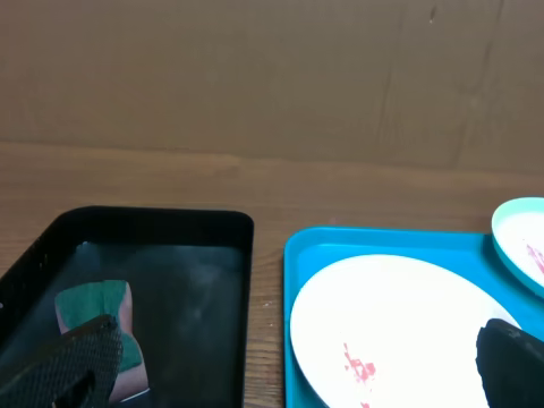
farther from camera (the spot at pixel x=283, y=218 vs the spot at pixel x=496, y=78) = The spot at pixel x=496, y=78
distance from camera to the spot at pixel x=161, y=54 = 557 millimeters
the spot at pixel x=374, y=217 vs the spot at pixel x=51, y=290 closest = The spot at pixel x=51, y=290
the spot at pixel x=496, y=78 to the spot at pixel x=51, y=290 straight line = 645 millimeters
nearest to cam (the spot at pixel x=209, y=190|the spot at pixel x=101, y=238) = The spot at pixel x=101, y=238
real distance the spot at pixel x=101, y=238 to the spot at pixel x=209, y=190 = 160 millimeters
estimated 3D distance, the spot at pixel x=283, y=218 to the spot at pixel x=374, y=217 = 118 millimeters
